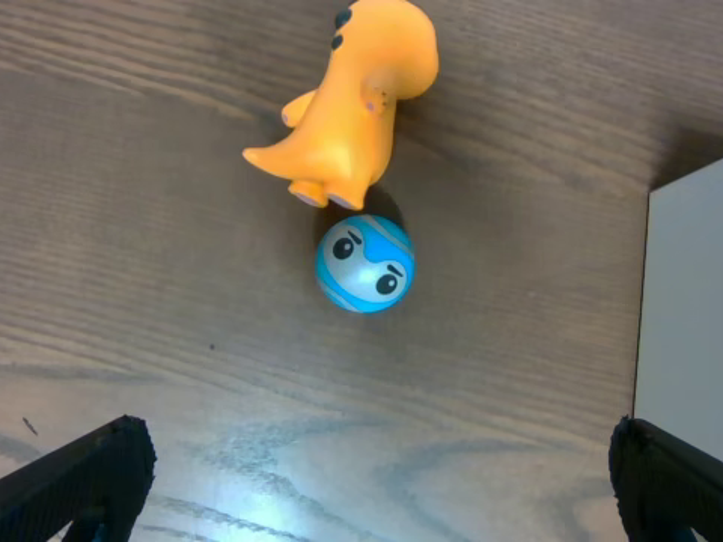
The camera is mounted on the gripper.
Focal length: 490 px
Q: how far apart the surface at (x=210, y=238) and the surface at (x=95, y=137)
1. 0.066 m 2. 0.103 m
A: 2. 0.103 m
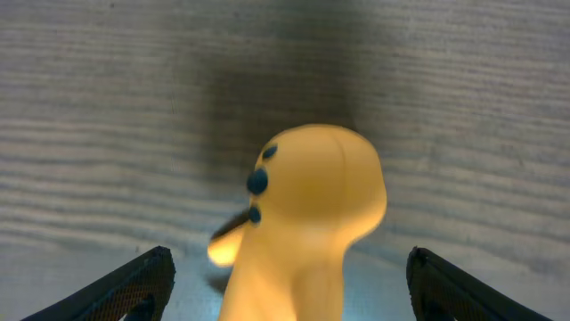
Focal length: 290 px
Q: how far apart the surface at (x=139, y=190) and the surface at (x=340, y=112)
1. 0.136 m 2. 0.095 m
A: 1. 0.136 m
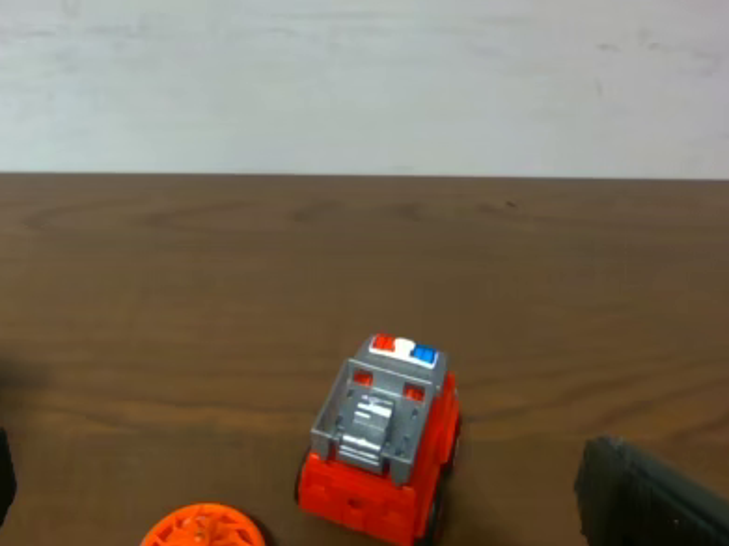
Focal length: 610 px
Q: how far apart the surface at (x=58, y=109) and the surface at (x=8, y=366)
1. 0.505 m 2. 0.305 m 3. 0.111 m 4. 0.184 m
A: 2. 0.305 m
